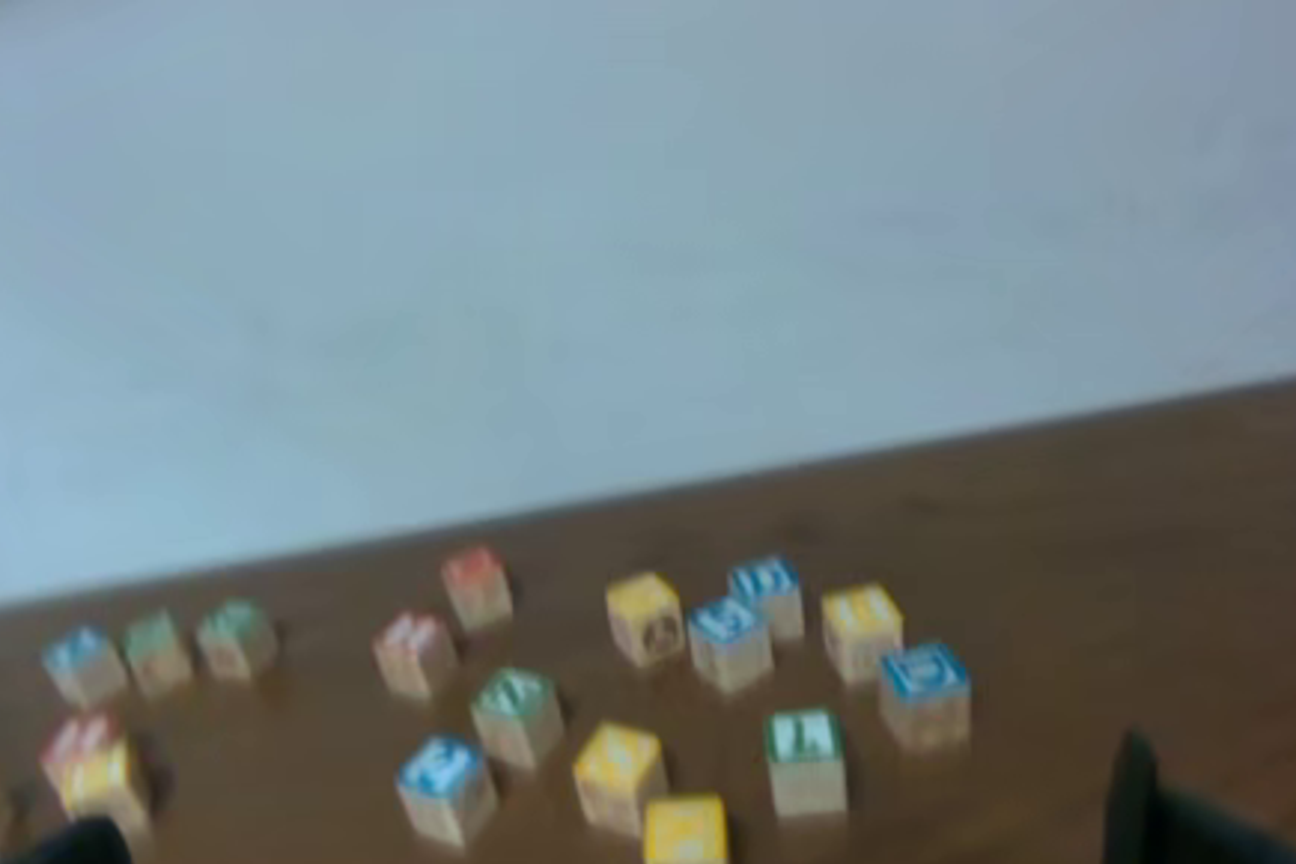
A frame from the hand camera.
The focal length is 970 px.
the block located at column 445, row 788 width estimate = 0.042 m.
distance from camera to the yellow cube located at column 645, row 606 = 0.500 m.
